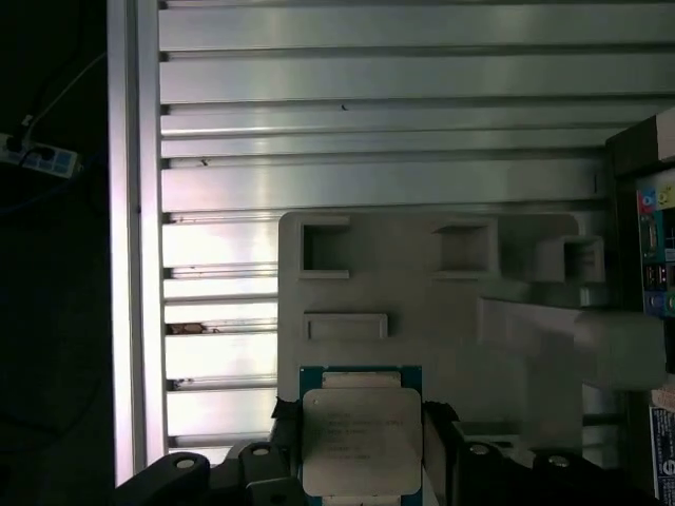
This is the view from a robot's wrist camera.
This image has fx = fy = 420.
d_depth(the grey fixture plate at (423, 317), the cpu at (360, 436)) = 14.6 cm.
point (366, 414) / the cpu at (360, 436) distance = 0.8 cm.
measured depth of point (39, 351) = 107.0 cm.
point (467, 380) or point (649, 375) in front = Point (649, 375).
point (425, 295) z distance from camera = 29.4 cm.
